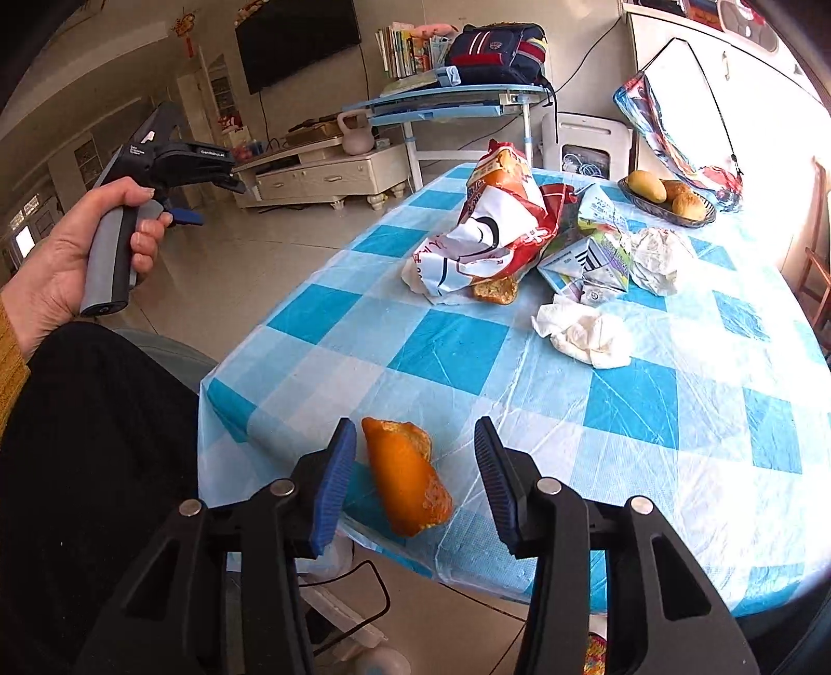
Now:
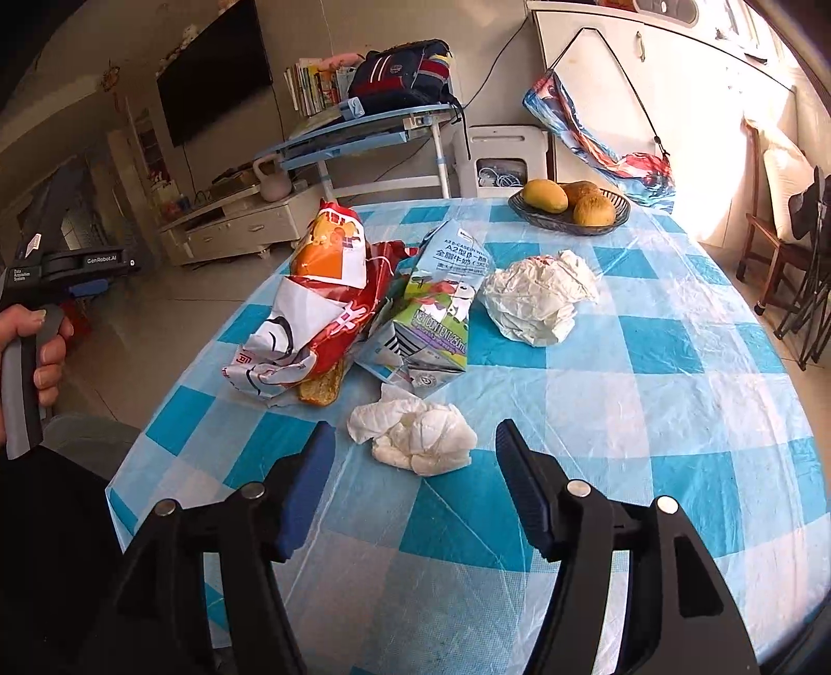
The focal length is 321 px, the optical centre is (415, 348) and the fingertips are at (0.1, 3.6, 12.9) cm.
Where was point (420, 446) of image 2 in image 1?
[597, 342]
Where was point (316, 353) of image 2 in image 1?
[513, 254]
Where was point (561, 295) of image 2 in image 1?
[680, 260]
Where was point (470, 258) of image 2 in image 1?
[614, 215]
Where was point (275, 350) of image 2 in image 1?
[481, 242]
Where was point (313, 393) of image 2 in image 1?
[490, 294]
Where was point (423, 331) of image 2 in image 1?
[607, 251]
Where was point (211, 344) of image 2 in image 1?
[344, 253]
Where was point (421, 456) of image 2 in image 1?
[597, 351]
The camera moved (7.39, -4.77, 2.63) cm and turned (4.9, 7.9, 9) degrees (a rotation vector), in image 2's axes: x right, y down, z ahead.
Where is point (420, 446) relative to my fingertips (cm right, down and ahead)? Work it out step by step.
Same point in image 1: (597, 342)
Lens distortion: too large to triangulate
Depth ≈ 13.9 cm
Right of the camera ≈ 0.2 cm
Down from the camera ≈ 4.4 cm
Offset = (right, down, depth) − fingertips = (0.2, 4.4, 13.9) − (0.1, 3.6, 12.9) = (0.1, 0.8, 1.0) cm
Between the fingers? maybe
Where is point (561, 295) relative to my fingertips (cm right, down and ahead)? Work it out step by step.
Same point in image 1: (680, 260)
Lens distortion: too large to triangulate
Depth ≈ 17.7 cm
Right of the camera ≈ 8.8 cm
Down from the camera ≈ -3.2 cm
Offset = (right, down, depth) − fingertips = (8.8, -3.2, 17.7) − (0.1, 3.6, 12.9) = (8.7, -6.8, 4.8) cm
Between the fingers? no
